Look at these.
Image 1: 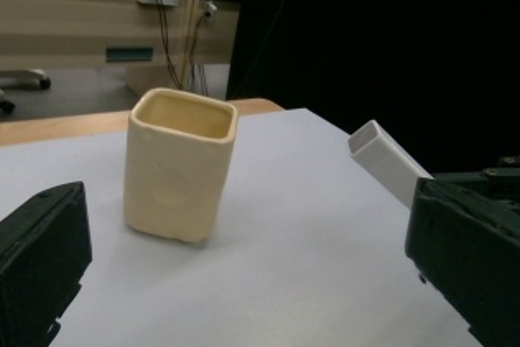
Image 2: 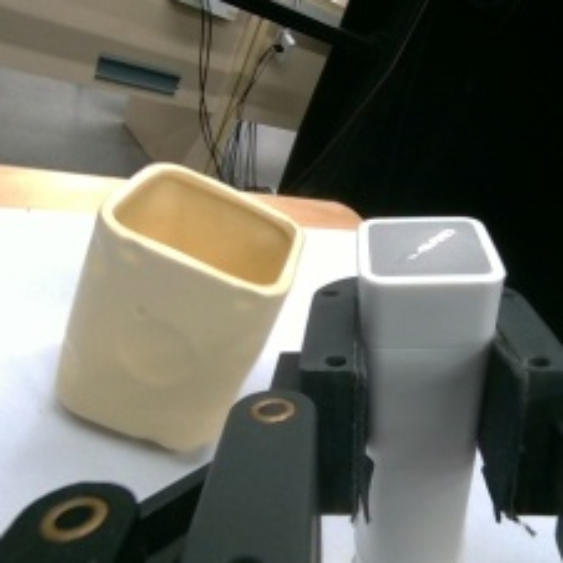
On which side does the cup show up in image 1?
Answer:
left
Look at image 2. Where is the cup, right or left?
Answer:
left
